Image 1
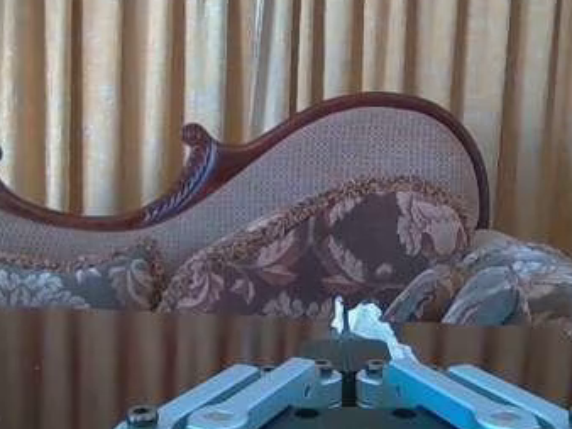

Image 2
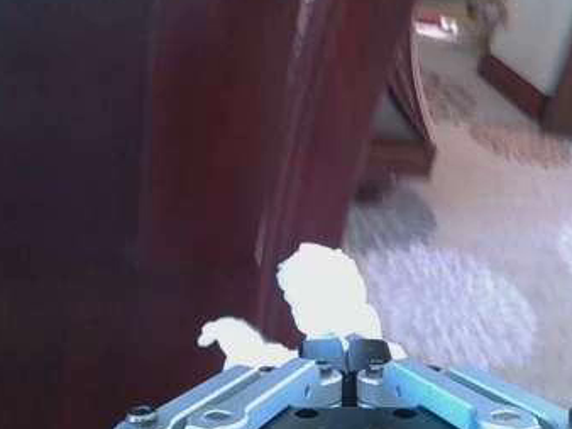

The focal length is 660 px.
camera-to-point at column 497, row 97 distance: 2.1 meters
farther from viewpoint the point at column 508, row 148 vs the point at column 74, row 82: the point at column 508, row 148
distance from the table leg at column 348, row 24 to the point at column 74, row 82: 0.2 meters
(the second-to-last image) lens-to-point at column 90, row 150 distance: 2.3 meters
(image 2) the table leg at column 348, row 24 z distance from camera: 0.5 meters
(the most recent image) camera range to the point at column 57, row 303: 0.6 meters
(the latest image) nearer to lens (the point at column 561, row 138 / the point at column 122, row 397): the point at column 122, row 397
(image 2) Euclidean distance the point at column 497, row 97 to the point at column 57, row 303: 1.9 meters
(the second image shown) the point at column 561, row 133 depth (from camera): 1.9 meters
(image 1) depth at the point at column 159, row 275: 1.6 meters
